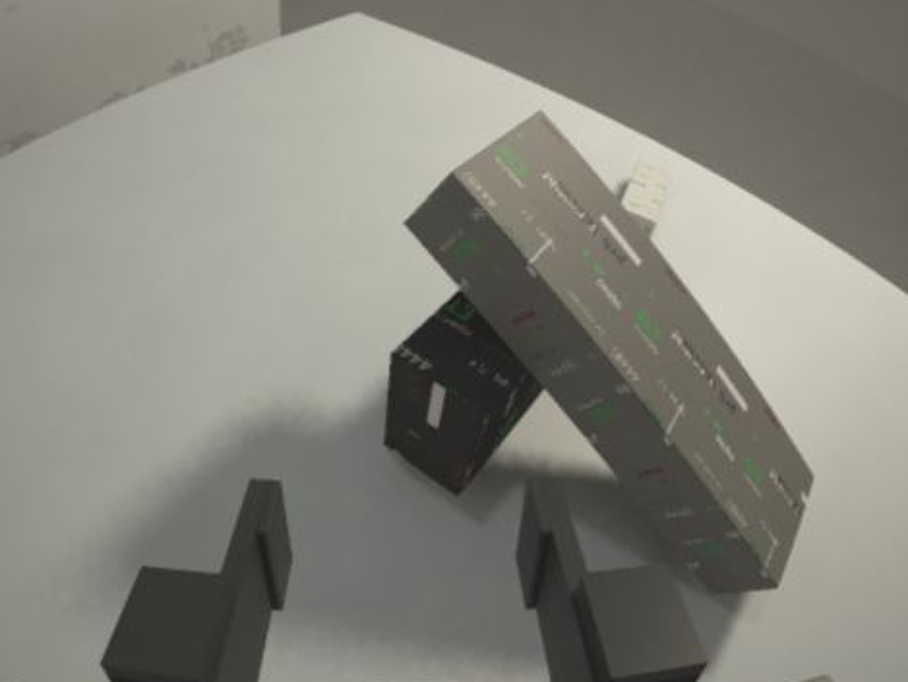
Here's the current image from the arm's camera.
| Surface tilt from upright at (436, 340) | 90° |
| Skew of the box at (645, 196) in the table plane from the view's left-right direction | 65° |
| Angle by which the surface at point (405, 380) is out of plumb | 0° |
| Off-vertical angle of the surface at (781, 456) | 61° |
